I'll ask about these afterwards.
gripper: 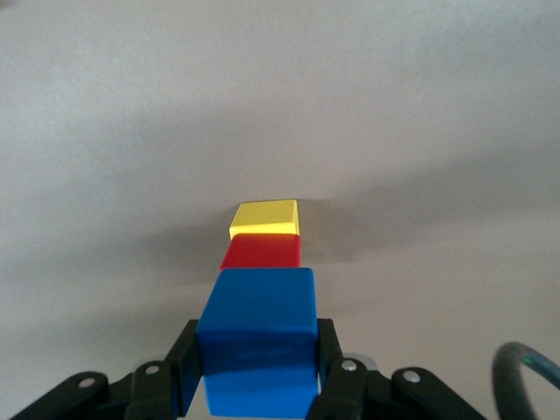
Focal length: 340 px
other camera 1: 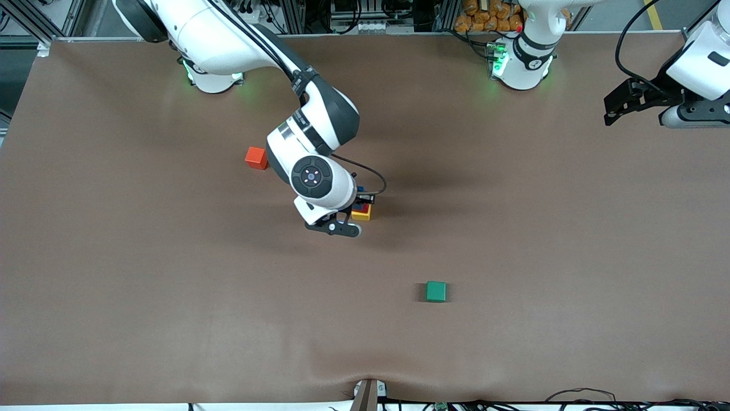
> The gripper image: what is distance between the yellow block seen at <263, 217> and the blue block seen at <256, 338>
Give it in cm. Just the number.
13.9
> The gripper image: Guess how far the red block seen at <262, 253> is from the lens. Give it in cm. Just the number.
22.5
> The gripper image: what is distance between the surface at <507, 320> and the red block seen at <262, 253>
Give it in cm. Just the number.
26.3
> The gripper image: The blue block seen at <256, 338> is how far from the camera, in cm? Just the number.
13.3
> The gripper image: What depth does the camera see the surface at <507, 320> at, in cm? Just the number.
32.3
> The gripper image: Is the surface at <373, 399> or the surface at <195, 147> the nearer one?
surface at <373, 399>
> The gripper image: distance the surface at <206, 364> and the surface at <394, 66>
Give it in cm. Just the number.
22.8
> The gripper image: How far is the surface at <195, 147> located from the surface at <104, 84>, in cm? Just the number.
8.4
